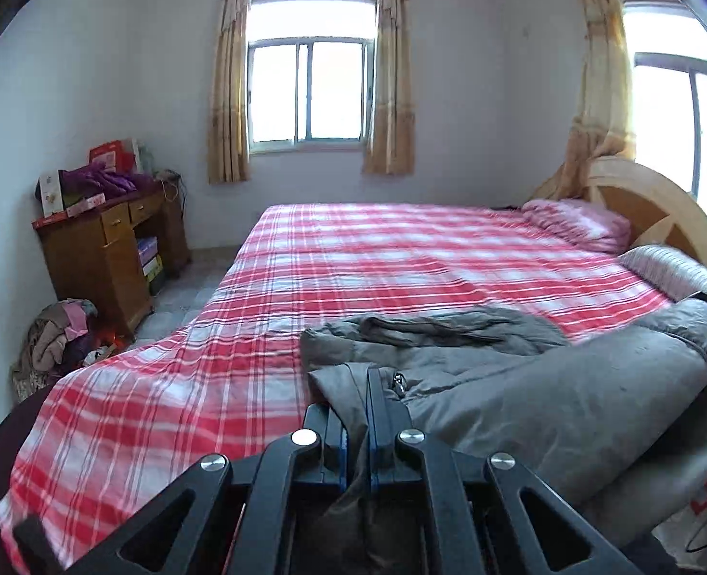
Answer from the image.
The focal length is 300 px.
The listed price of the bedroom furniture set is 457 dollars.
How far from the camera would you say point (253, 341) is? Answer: 1.7 ft.
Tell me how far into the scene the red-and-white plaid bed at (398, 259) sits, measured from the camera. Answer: 3.0 ft.
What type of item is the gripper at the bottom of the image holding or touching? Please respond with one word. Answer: Clothing
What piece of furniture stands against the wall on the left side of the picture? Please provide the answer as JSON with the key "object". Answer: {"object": "desk"}
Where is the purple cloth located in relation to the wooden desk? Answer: On top of the desk
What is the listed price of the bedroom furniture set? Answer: 457 dollars
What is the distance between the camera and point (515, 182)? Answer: 7.5 ft.
